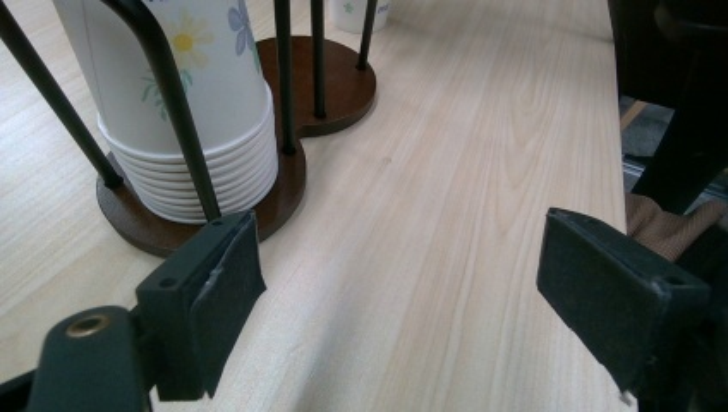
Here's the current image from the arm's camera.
<question>Give me the depth of the point at column 186, row 282.</question>
<answer>around 6.5 centimetres</answer>
<question>Need the camera-distance difference: the point at column 26, row 260 minus the point at column 98, row 48.</question>
<answer>around 5.6 centimetres</answer>
<question>What's the depth to the point at column 337, row 18?</question>
<answer>around 33.1 centimetres</answer>
<question>Let me know the depth of the point at column 184, row 122.</question>
<answer>around 11.7 centimetres</answer>
<question>I'd like to know which is nearer the camera: the point at column 291, row 198 or the point at column 574, row 234.</question>
<answer>the point at column 574, row 234</answer>
<question>How distant is the point at column 291, row 198 from the point at column 337, row 18?</question>
<answer>around 21.2 centimetres</answer>
